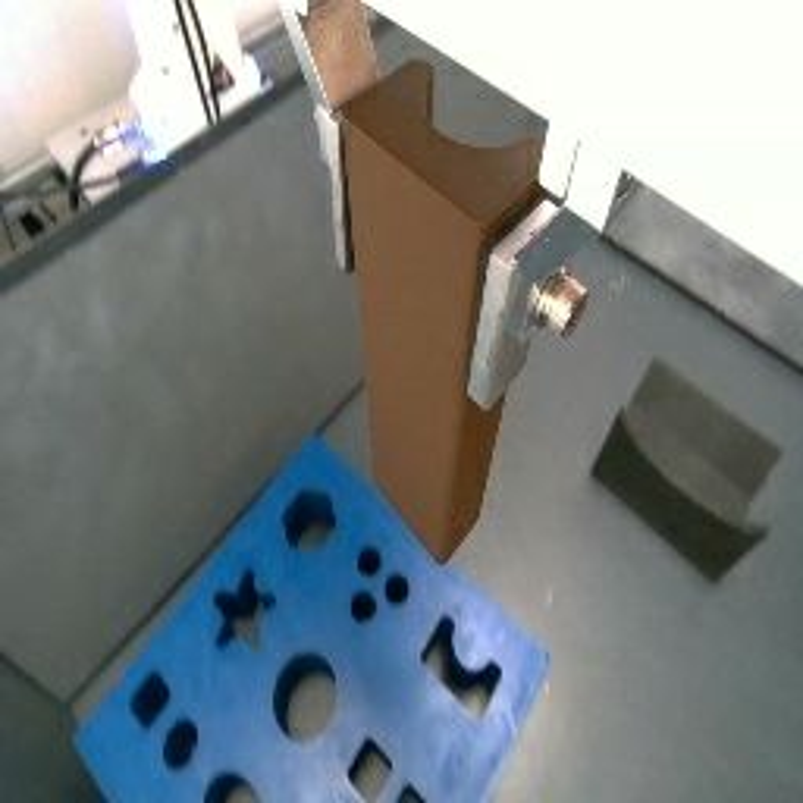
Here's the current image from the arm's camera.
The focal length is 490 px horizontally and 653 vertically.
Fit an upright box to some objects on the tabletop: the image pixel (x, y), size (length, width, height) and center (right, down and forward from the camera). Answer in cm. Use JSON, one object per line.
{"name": "dark gray curved block", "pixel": [675, 456], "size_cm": [11.9, 11.1, 6.5], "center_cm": [25.2, 3.6, 43.2]}

